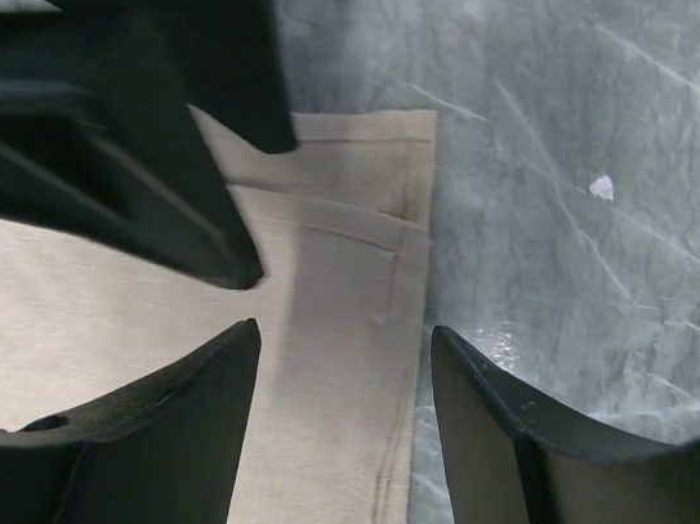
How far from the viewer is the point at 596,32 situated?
0.590ft

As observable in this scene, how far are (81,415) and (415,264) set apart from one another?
5.14 inches

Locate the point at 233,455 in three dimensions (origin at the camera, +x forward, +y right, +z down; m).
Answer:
(0.126, -0.029, 0.049)

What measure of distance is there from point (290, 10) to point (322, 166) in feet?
0.191

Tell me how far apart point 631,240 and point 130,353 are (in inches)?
7.72

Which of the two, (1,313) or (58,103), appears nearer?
(58,103)

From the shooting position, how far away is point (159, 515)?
0.082m

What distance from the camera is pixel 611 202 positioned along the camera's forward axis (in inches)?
7.19

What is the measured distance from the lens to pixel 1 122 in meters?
0.075

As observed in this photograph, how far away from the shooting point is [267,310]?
194 millimetres

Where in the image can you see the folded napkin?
[339, 352]

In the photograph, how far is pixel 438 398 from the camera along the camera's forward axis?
0.455 feet

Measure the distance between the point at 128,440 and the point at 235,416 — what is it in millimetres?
58

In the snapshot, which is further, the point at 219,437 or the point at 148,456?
the point at 219,437

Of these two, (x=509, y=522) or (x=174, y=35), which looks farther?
(x=174, y=35)

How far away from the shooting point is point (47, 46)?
68mm

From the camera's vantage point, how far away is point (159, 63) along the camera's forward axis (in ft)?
0.261

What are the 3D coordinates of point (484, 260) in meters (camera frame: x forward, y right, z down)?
(0.187, 0.050, 0.000)
